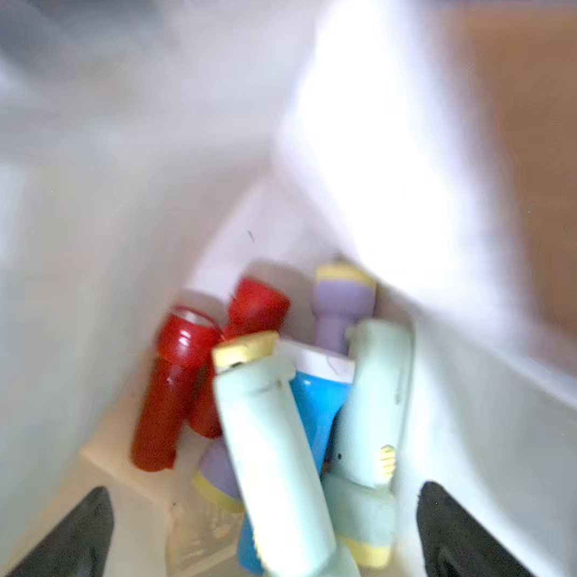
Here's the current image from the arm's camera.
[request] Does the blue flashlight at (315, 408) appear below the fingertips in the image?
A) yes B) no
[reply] B)
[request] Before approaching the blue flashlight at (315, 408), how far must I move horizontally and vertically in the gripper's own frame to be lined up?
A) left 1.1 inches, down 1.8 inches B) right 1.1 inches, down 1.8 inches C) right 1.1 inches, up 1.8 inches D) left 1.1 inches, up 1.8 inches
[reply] B)
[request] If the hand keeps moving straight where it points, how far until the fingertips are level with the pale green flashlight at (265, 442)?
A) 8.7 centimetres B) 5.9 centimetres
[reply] B)
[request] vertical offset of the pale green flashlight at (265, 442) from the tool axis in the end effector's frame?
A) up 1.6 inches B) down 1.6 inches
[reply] B)
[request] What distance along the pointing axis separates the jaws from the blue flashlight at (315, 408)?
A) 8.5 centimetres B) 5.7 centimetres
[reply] A)
